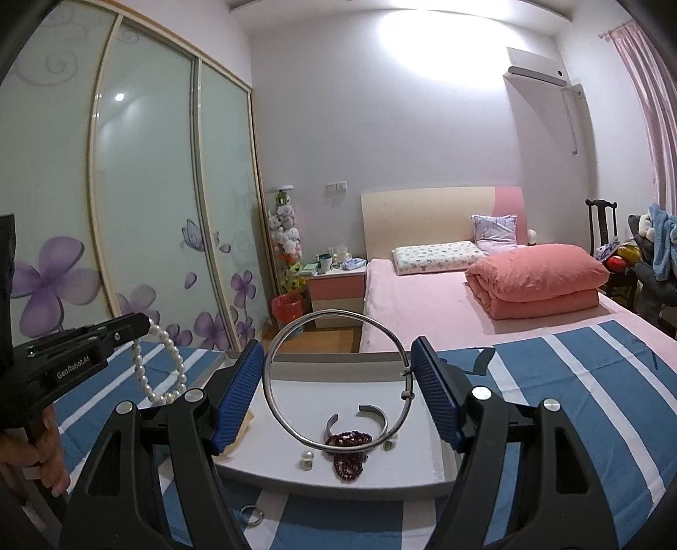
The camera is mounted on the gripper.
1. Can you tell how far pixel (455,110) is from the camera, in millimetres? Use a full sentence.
The camera is separated from pixel (455,110) by 1798 millimetres.
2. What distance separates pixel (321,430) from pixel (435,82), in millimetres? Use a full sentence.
Between pixel (321,430) and pixel (435,82), the distance is 2567 millimetres.
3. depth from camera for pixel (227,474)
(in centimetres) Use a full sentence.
The distance between the lens and pixel (227,474) is 18.1 centimetres.
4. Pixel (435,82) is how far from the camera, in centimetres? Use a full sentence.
In this image, the depth of pixel (435,82) is roughly 175.2 centimetres.
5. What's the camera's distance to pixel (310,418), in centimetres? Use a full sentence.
The camera sees pixel (310,418) at a depth of 28.0 centimetres.
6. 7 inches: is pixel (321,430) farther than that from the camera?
yes
